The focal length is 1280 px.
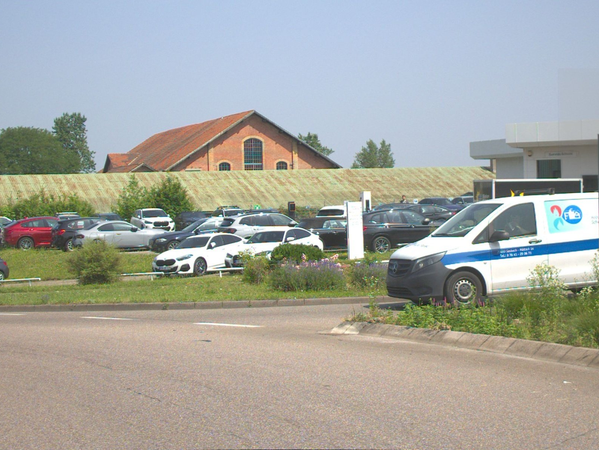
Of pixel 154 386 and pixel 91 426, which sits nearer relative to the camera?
pixel 91 426

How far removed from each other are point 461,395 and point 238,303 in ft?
42.4

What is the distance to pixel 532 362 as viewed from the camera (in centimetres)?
1367

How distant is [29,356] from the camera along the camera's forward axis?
1472 centimetres

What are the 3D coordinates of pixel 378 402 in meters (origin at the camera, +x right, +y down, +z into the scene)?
(0.66, 1.47, 10.75)

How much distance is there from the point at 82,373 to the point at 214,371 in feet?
4.39

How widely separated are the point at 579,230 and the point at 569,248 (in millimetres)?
382

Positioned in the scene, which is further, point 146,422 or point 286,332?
point 286,332

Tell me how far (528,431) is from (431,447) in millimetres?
1049

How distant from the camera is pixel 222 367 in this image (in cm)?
1322

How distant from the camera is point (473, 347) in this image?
50.3 feet

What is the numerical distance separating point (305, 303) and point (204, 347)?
8.49 meters

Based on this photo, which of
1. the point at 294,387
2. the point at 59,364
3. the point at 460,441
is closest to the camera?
the point at 460,441

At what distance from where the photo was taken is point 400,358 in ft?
46.2

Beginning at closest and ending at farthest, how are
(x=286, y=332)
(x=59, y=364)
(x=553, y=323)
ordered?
(x=59, y=364) → (x=553, y=323) → (x=286, y=332)

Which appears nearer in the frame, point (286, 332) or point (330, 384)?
point (330, 384)

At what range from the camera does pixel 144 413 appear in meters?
10.1

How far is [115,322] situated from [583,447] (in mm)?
12052

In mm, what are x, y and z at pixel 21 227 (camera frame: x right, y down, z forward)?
(-13172, 122, 60667)

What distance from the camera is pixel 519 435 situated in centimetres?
911

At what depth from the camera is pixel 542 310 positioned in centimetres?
1756

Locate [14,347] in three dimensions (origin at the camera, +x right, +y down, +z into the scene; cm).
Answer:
(-349, 149, 1570)

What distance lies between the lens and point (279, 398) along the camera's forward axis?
10950 mm
